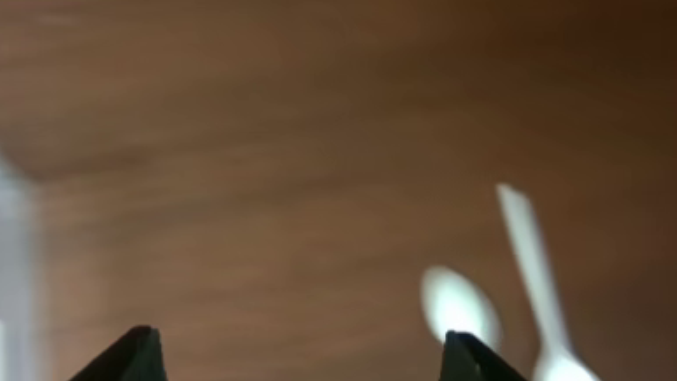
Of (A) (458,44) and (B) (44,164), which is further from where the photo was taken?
(A) (458,44)

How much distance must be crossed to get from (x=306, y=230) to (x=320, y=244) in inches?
0.50

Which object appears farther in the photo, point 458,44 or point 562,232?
point 458,44

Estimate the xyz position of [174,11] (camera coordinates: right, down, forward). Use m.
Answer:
(-0.123, -0.134, 0.410)

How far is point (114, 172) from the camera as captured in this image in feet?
1.222

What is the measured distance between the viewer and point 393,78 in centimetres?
40.7

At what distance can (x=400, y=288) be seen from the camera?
36.6 cm

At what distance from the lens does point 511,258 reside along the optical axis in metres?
0.377

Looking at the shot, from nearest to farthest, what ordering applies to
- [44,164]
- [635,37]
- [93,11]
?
[44,164] < [93,11] < [635,37]

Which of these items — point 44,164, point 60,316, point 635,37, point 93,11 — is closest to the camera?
point 60,316

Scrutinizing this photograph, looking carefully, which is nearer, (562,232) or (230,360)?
(230,360)

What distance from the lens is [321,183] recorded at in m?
0.382

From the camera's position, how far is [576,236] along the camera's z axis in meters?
0.384

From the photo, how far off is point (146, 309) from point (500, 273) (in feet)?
0.732

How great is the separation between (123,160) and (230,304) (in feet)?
0.398

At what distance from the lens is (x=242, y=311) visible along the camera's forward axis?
35.4cm

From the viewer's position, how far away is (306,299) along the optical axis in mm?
360

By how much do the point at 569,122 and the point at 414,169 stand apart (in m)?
0.117

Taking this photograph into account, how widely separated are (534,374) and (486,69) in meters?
0.206

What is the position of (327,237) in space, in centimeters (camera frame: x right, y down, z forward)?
(-0.8, 3.0, 37.1)

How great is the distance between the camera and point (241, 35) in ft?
1.340

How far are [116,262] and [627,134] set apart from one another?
0.356 metres

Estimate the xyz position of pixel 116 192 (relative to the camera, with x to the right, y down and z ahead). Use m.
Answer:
(-0.147, 0.001, 0.369)
